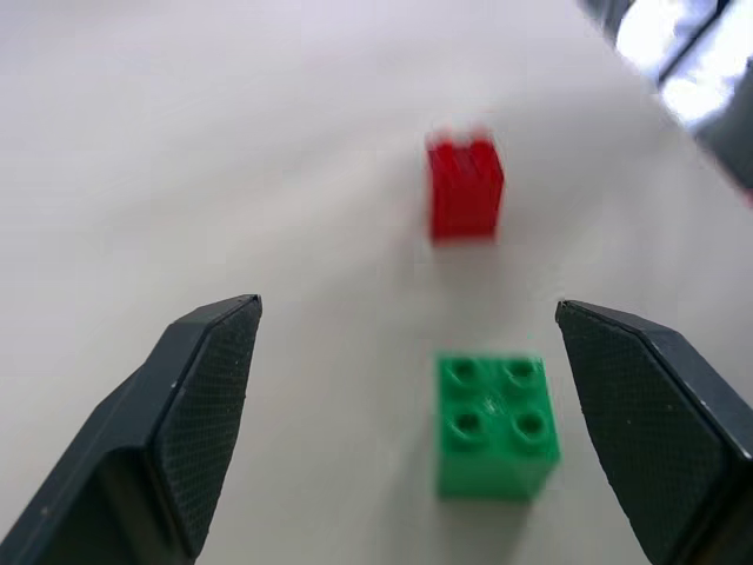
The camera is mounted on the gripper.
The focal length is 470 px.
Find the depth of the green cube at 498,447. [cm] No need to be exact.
About 12 centimeters
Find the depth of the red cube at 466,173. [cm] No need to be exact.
About 20 centimeters
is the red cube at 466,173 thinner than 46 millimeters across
Yes
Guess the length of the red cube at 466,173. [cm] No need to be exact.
About 4 centimeters
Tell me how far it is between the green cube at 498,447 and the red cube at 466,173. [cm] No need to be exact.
About 12 centimeters
